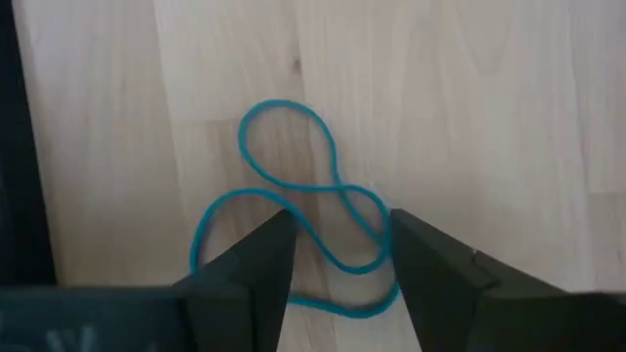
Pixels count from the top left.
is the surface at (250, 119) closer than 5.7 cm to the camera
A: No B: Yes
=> A
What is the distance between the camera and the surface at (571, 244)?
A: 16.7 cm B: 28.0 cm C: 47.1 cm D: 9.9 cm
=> D
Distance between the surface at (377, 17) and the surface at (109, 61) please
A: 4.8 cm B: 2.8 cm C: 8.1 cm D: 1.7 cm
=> C
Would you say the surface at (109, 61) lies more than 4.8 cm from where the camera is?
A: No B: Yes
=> B
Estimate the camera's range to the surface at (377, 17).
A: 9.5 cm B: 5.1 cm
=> A
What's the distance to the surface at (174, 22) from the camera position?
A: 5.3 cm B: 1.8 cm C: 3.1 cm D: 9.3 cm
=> D
